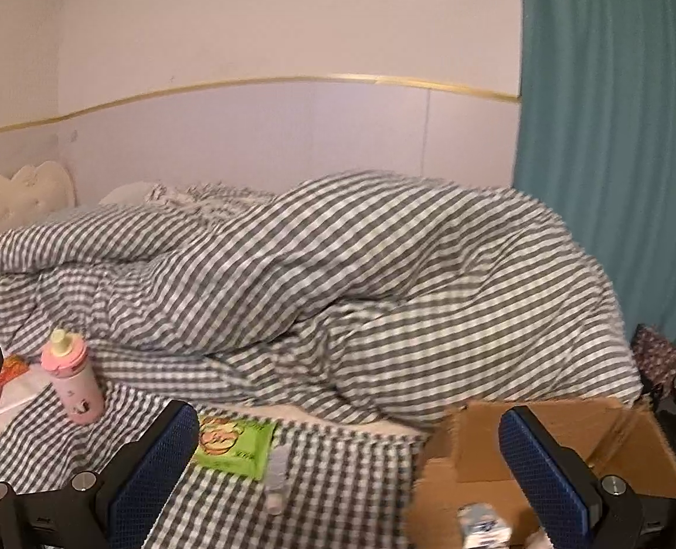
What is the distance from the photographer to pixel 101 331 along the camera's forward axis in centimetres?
53.4

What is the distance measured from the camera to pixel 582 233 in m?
1.253

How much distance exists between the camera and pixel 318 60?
44.43 inches

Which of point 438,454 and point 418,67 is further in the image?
point 418,67

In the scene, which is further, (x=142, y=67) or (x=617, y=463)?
(x=142, y=67)

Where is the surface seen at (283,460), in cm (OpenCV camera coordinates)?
(-7.7, 25.2, 44.6)

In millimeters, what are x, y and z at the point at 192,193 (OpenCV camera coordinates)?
(-438, -248, 1009)

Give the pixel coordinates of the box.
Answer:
(498,463)

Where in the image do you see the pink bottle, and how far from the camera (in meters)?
(72, 379), 0.434 meters

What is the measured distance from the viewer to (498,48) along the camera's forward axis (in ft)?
3.302

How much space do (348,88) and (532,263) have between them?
0.955 metres

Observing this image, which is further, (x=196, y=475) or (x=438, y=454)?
(x=196, y=475)

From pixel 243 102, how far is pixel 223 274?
1.019 metres

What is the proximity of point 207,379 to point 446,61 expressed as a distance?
120.1cm

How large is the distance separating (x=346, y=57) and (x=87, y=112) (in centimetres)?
122.5

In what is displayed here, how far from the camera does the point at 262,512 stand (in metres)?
0.367

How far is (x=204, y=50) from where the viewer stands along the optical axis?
1.151m

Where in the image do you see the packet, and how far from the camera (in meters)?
(232, 444), 0.429 meters

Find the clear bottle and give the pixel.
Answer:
(277, 473)

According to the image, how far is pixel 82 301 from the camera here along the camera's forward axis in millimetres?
534

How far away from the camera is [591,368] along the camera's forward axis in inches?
16.72
